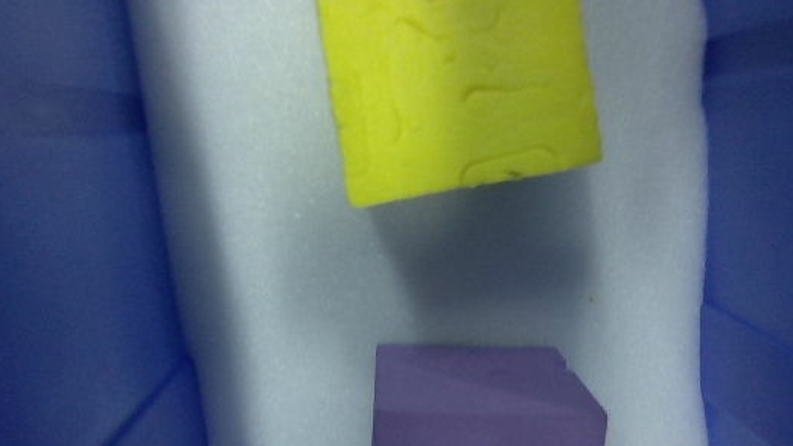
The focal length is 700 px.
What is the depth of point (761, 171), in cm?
19.2
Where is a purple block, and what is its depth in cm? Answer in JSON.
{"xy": [487, 443], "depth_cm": 17.4}
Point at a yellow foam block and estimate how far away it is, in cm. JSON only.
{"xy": [454, 28], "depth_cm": 15.4}
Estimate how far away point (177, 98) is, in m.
0.211
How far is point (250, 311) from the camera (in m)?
0.225
